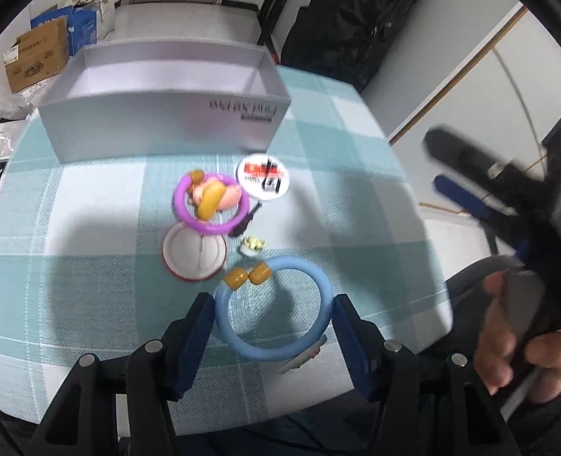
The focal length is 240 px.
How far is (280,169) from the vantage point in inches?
7.64

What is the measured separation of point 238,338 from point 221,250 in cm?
6.2

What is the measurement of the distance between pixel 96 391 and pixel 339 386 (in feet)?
0.491

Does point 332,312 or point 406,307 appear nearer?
point 332,312

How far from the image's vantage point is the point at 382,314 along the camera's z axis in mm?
177

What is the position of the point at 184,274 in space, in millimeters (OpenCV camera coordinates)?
(-58, 28, 136)

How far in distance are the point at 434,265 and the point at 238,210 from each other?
21.7 centimetres

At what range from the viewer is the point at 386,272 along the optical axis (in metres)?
0.197

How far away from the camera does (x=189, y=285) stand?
136mm

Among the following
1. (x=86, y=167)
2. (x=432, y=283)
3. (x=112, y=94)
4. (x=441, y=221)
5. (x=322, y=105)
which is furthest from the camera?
(x=441, y=221)

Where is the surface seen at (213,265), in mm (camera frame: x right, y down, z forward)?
(-42, 23, 145)

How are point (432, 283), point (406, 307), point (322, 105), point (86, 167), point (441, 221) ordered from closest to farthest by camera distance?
point (86, 167), point (406, 307), point (432, 283), point (322, 105), point (441, 221)

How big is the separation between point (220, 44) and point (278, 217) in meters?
0.173

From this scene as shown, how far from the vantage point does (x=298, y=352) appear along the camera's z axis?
10.4cm

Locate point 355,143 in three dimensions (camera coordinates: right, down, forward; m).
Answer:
(0.090, -0.101, 0.265)

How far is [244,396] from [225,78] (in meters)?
0.271

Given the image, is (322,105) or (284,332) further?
(322,105)

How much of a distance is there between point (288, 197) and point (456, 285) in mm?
260

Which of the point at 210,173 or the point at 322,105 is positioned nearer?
the point at 210,173

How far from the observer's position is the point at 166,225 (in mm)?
147

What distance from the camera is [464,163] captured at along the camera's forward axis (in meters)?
0.084

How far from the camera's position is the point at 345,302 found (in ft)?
0.341

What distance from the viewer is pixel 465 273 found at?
10.19 inches
